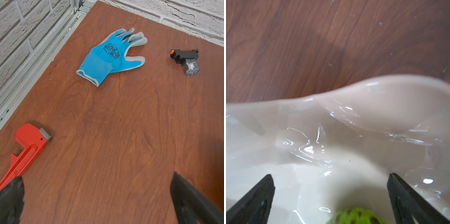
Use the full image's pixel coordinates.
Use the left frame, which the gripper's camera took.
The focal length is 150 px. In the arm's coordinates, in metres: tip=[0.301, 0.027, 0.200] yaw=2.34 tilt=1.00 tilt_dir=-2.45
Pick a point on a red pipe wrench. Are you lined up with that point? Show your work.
Red pipe wrench: at (24, 152)
Spot straight below the gripper: (86, 185)
Gap right in the image ≈ -0.110 m
Gap up in the image ≈ 0.048 m
Image right, in the arm's axes = (cos(yaw), sin(yaw)) = (cos(2.34), sin(2.34)) = (-0.696, 0.718)
Image up, in the arm's axes = (-sin(yaw), cos(yaw)) = (-0.718, -0.696)
Move = gap right * image right + gap up * image up = -0.110 * (-0.696, 0.718) + 0.048 * (-0.718, -0.696) = (0.042, -0.112) m
Target = tip + move = (0.301, 0.027) + (0.042, -0.112) = (0.343, -0.085) m
Distance to move = sqrt(0.042^2 + (-0.112)^2) = 0.120 m
Lined up (within 0.02 m)? 0.120 >= 0.02, so no
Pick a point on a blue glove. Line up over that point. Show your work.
Blue glove: at (111, 56)
Spot straight below the gripper: (86, 185)
Gap right in the image ≈ 0.053 m
Gap up in the image ≈ 0.273 m
Image right, in the arm's axes = (cos(yaw), sin(yaw)) = (cos(2.34), sin(2.34)) = (-0.696, 0.718)
Image up, in the arm's axes = (-sin(yaw), cos(yaw)) = (-0.718, -0.696)
Move = gap right * image right + gap up * image up = 0.053 * (-0.696, 0.718) + 0.273 * (-0.718, -0.696) = (-0.233, -0.152) m
Target = tip + move = (0.301, 0.027) + (-0.233, -0.152) = (0.068, -0.125) m
Distance to move = sqrt((-0.233)^2 + (-0.152)^2) = 0.278 m
Lined up to begin with (within 0.02 m)? 0.278 >= 0.02, so no
